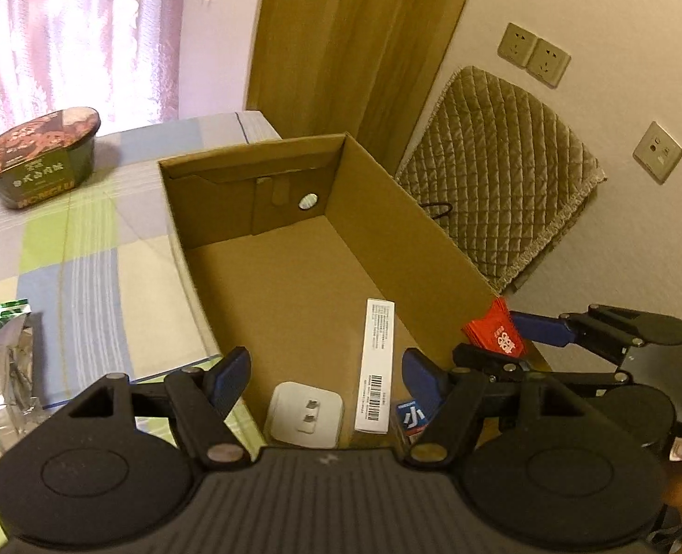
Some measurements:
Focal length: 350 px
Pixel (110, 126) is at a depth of 1135 millimetres.
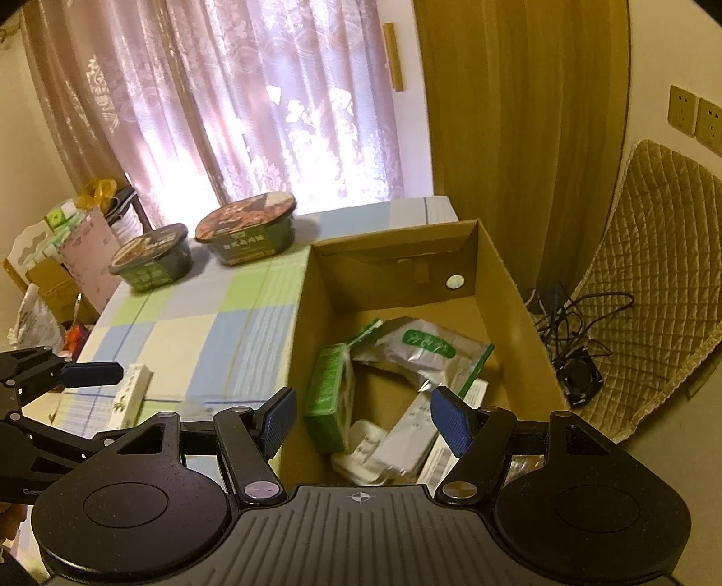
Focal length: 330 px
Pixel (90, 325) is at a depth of 1055 millimetres.
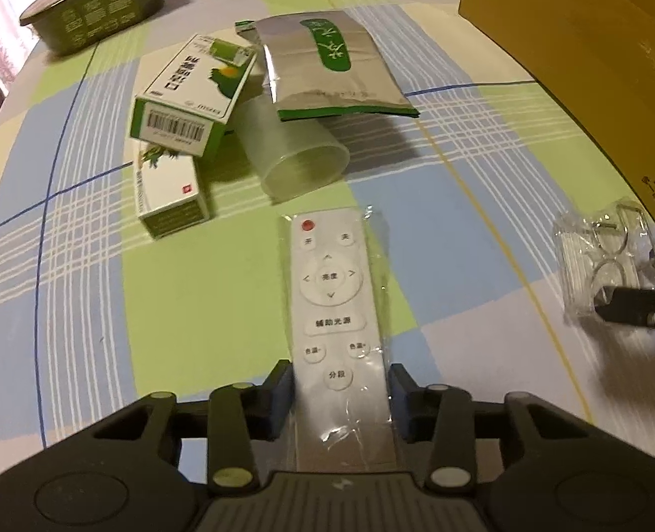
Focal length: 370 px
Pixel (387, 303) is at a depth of 186 millimetres.
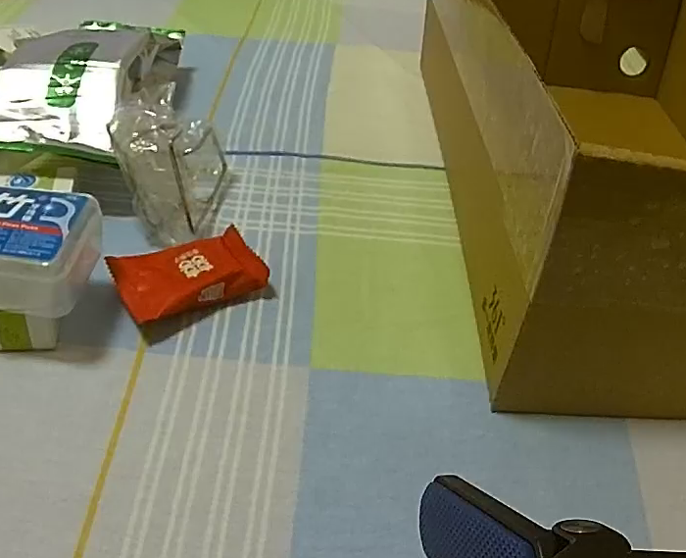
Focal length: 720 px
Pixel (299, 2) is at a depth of 642 millimetres.
